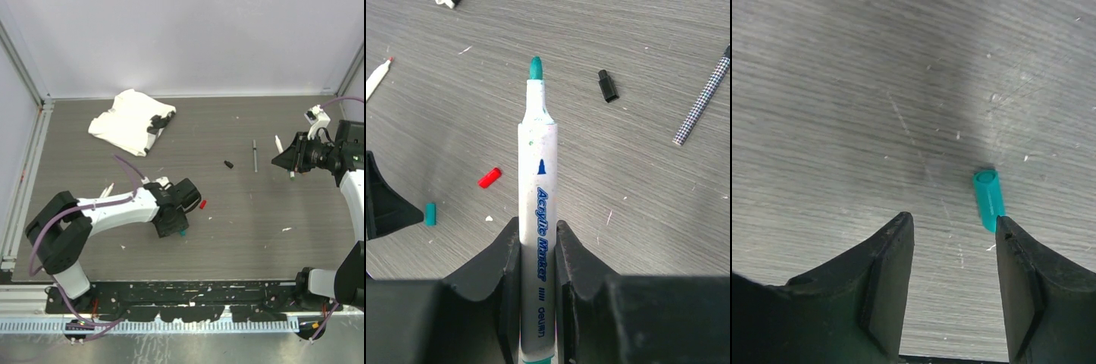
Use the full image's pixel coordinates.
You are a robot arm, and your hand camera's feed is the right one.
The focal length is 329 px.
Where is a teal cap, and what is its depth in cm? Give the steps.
Pixel: (989, 199)
Opposite edges: (977, 203), (1003, 198)
Apparent size = √((1003 − 977)² + (203 − 198)²) = 26 px
True size ≈ 1.3 cm
Distance = focal length × true size / apparent size = 329 × 1.3 / 26 = 16.4 cm
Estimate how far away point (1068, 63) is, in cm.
13.1
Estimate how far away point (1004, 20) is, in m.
0.119
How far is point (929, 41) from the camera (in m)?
0.120
